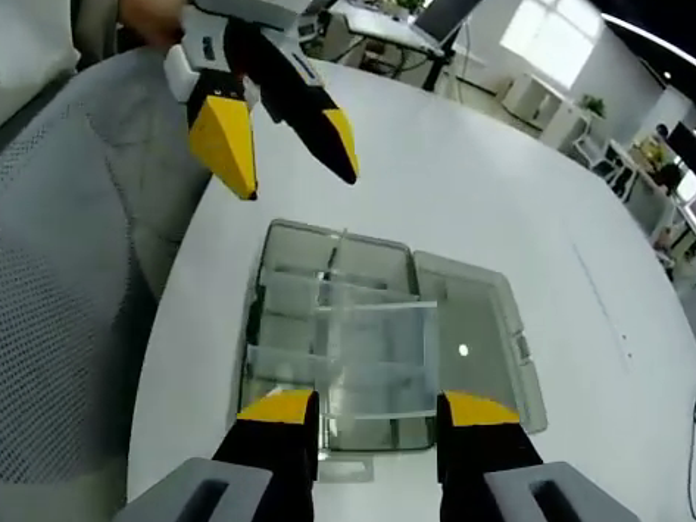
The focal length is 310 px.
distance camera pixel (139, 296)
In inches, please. 9.4 in
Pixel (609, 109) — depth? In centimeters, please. 366.1 cm
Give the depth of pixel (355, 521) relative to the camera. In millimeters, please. 153 mm
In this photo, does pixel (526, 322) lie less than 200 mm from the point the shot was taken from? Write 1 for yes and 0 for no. 0
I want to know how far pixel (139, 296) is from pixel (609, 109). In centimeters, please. 663.5 cm
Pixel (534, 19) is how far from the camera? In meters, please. 3.018 m
